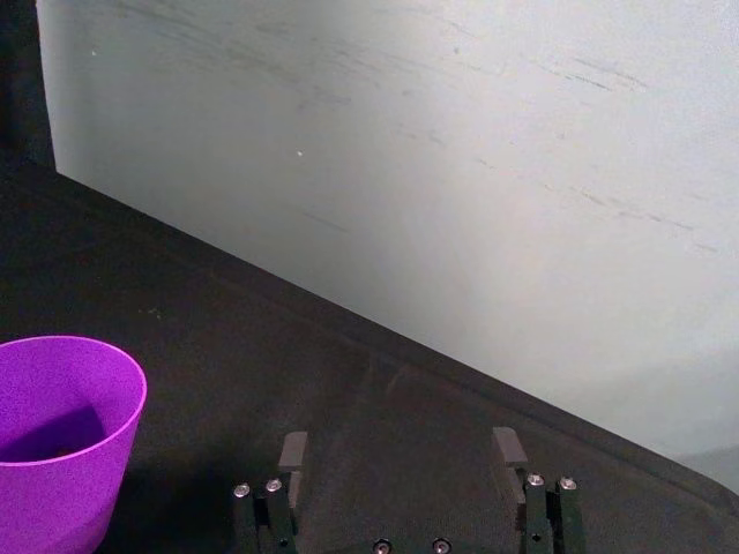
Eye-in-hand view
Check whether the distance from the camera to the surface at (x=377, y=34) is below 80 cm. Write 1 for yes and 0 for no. 1
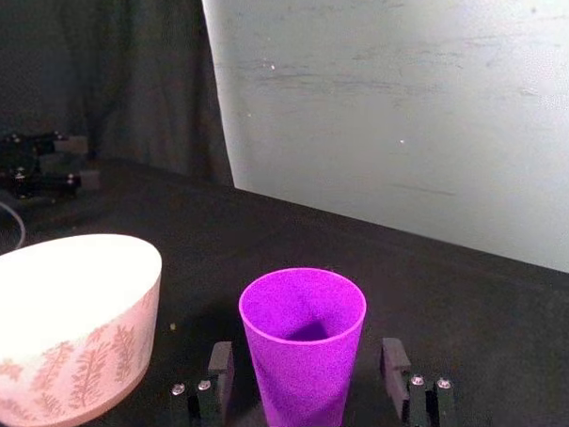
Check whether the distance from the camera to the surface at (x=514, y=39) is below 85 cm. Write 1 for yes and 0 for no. 1
